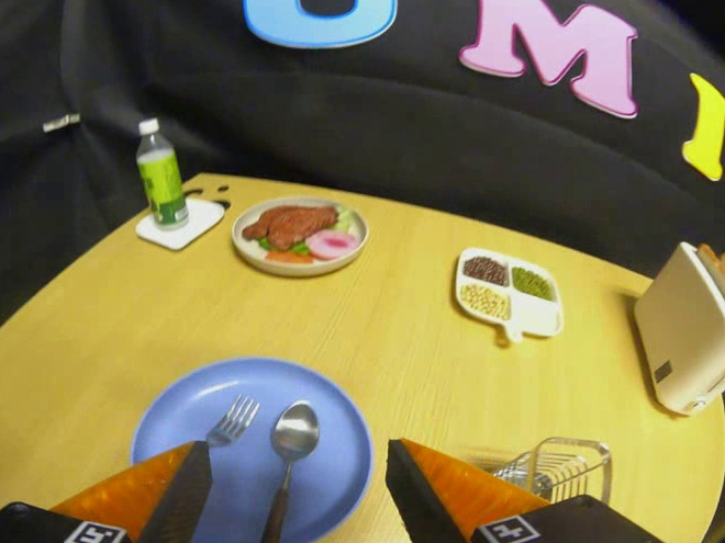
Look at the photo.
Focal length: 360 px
larger camera distance the spot at pixel <34, 274> or the spot at pixel <515, 527>: spot at pixel <34, 274>
the spot at pixel <231, 259> distance from lens (inches): 19.0
sensor-to-spot at pixel <309, 409> distance (inches): 11.5
distance camera to the spot at pixel <521, 275> (inches): 19.6
the spot at pixel <307, 349> camera distance (inches): 14.2
sensor-to-spot at pixel <173, 309> distance (inches): 15.0
